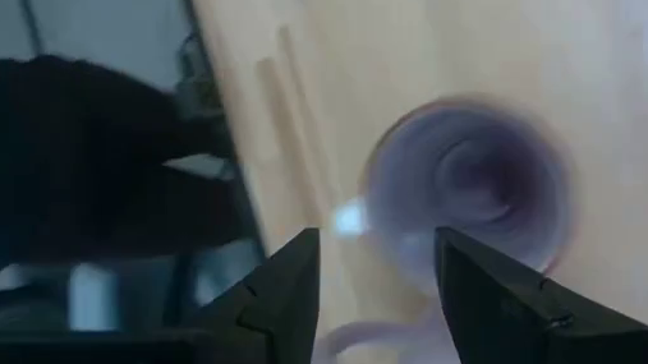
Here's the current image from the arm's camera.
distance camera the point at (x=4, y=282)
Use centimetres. It's about 114.1 centimetres away.
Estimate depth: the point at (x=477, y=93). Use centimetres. The camera is 39.4 centimetres from the point at (x=477, y=93).
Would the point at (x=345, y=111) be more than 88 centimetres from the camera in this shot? no
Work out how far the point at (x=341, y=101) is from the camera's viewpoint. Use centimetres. I'd say 45.2 centimetres.
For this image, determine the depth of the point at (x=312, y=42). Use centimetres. That's 46.0 centimetres.
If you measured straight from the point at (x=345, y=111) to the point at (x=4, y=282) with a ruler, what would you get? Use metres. I'd say 1.173 metres.
